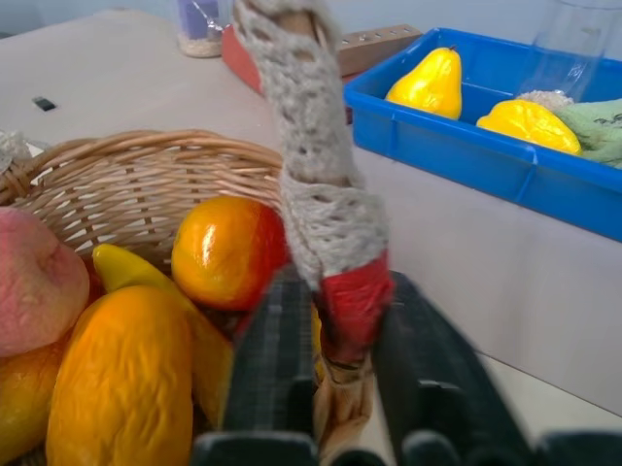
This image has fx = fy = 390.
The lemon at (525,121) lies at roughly 31.8 cm from the camera.
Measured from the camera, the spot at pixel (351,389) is 9.5 cm away.
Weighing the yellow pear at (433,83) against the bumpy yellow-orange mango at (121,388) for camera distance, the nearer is the bumpy yellow-orange mango.
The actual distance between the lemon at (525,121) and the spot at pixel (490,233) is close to 10.2 cm.
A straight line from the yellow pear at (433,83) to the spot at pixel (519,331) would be 23.1 cm long.
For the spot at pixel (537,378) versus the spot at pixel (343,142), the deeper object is the spot at pixel (537,378).
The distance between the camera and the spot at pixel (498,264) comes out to 27.9 cm.
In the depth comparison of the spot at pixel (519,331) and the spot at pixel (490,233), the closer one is the spot at pixel (519,331).
